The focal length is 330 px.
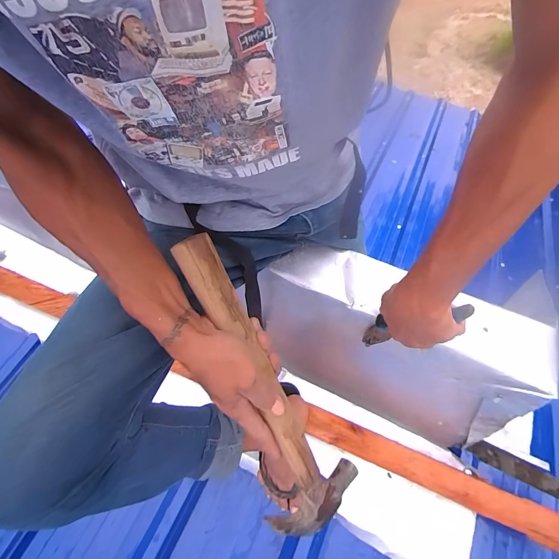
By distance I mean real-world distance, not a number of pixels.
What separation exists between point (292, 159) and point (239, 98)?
0.305 ft

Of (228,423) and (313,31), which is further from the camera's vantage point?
(228,423)

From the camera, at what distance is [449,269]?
12.00 inches

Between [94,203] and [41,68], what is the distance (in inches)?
4.63

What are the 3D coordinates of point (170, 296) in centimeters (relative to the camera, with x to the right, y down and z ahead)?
(-10.1, 1.6, 30.3)

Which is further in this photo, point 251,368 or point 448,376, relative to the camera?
point 448,376

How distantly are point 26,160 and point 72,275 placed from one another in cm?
89.0

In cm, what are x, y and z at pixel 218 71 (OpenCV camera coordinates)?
(-3.3, -11.3, 17.8)

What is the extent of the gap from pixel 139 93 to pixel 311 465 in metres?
0.382

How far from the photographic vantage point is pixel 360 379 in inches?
25.51

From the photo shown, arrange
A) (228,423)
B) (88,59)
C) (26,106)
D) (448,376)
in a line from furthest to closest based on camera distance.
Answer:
(448,376) → (228,423) → (26,106) → (88,59)

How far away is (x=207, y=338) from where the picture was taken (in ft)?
0.985

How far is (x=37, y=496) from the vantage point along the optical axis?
27.4 cm

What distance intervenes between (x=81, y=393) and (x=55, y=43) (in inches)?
10.70

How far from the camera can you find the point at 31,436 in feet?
0.916

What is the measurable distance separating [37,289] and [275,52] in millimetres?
831

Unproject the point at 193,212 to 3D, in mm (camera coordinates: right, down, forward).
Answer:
(-99, -77, 379)

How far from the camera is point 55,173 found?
27.0 centimetres

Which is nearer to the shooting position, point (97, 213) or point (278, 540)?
point (97, 213)

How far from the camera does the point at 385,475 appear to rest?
2.167 ft

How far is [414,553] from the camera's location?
59.6 cm

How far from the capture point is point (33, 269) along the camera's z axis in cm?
92.8

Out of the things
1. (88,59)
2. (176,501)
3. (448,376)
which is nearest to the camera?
(88,59)
